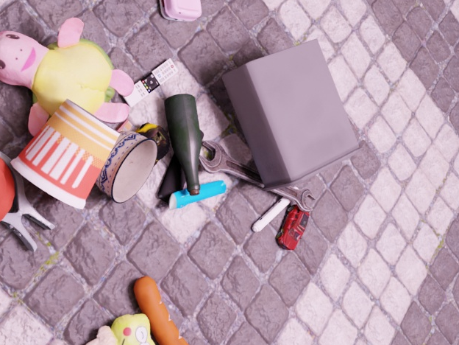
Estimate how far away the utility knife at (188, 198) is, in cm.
117.9
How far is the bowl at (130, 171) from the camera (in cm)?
107.0
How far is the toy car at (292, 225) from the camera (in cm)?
128.9
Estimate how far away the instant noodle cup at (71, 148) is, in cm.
98.8
